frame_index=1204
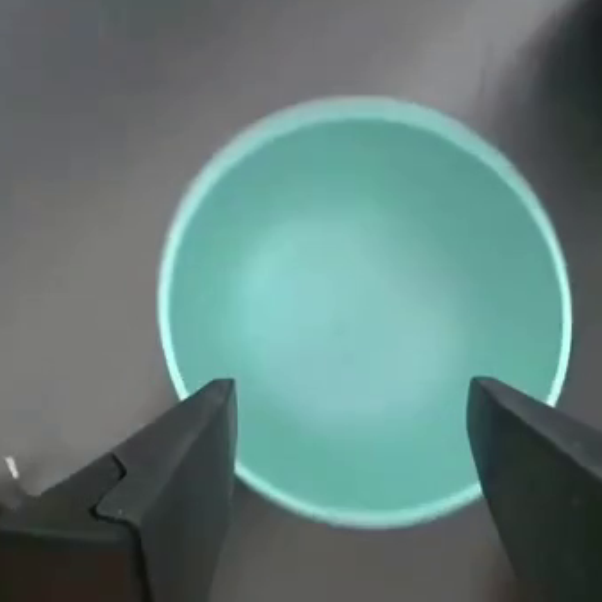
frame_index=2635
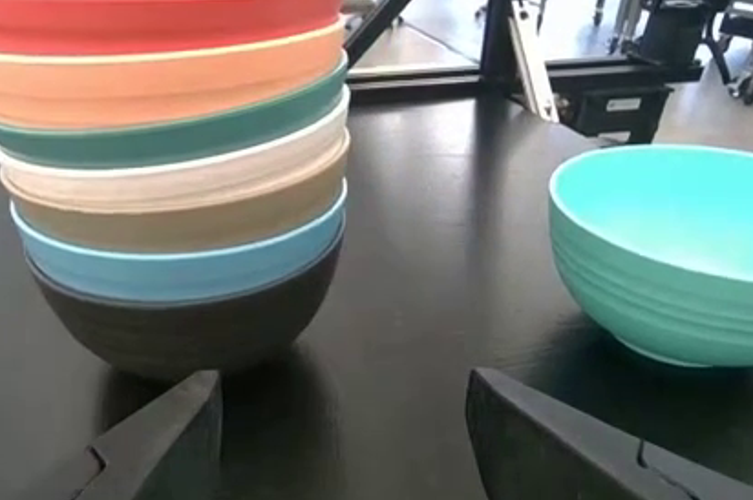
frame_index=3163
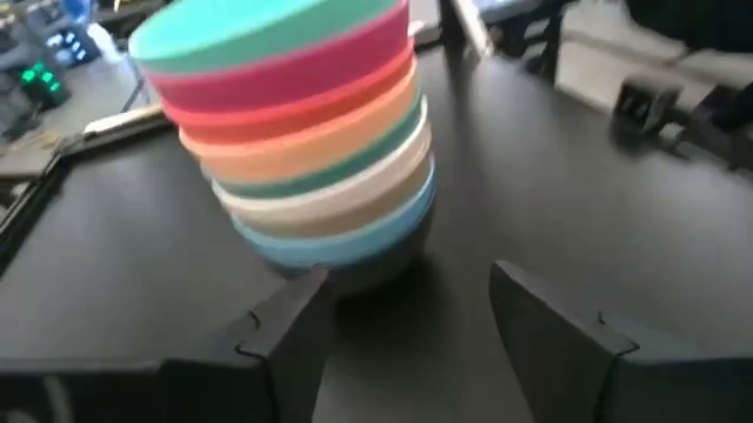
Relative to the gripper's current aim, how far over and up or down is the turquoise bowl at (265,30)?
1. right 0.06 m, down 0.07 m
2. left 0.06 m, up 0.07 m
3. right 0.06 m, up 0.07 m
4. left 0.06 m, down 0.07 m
2

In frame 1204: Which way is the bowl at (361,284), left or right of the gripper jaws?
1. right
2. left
1

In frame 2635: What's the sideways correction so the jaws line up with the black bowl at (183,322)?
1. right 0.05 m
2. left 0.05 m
2

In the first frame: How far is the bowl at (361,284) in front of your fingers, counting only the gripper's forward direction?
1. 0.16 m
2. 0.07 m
1

